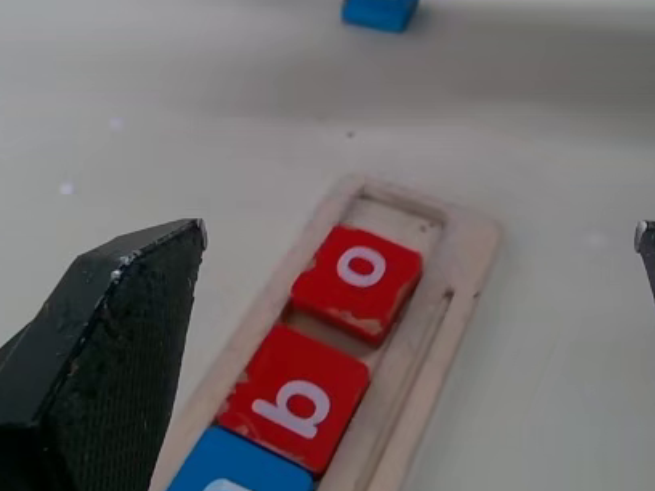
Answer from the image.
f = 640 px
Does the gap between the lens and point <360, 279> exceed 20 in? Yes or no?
no
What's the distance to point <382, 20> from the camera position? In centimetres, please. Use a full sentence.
From the viewpoint of this photo, point <382, 20> is 26.7 cm away.
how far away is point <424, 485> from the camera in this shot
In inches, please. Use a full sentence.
Point <424, 485> sits 6.5 in from the camera.
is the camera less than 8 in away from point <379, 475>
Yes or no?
yes
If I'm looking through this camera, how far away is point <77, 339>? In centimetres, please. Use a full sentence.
Relative to the camera, point <77, 339> sits at a depth of 6.7 cm.
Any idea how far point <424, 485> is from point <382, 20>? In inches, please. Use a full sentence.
The direct distance between point <424, 485> and point <382, 20> works out to 7.5 in.
